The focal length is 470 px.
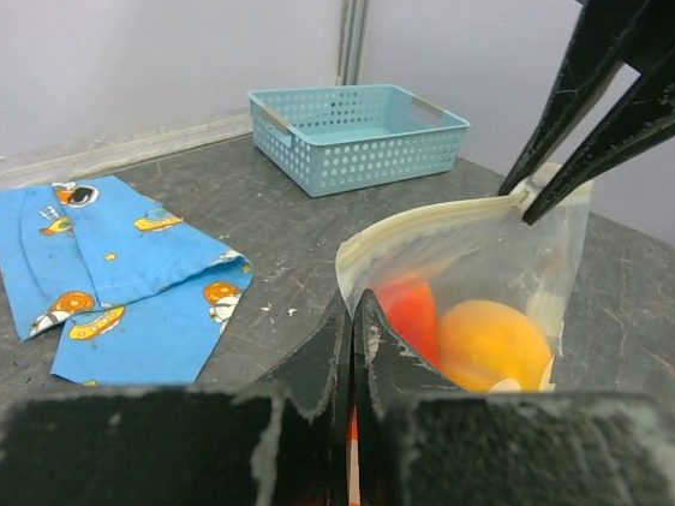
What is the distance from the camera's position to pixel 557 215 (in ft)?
0.68

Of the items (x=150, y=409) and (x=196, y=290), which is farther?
(x=196, y=290)

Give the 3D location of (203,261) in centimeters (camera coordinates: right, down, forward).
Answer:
(-13.4, 0.8, 47.7)

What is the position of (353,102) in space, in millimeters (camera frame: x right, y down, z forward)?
(29, -265, 820)

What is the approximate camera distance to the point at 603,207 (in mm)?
720

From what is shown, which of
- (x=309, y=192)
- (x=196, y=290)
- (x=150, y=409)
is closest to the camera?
(x=150, y=409)

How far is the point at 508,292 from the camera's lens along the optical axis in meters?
0.22

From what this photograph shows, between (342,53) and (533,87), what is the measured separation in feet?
1.28

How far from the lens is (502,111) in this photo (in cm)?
77.9

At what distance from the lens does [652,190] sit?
2.202 feet

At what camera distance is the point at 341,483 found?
6.5cm

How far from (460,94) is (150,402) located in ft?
2.86

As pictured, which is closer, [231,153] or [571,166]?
[571,166]

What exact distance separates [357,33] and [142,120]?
45.3 cm

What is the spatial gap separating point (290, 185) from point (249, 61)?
26.8 cm

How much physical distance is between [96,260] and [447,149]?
51.0 cm

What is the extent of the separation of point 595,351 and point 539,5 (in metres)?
0.53

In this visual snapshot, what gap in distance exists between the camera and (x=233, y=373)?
38.8 centimetres

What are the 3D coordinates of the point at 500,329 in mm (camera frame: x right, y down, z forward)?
(76, 36, 215)

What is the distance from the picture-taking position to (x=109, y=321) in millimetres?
412

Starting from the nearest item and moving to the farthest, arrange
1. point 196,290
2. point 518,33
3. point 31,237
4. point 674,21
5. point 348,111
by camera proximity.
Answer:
point 674,21 → point 196,290 → point 31,237 → point 518,33 → point 348,111

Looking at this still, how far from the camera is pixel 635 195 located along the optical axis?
2.254 feet

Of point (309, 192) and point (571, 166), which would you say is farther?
point (309, 192)
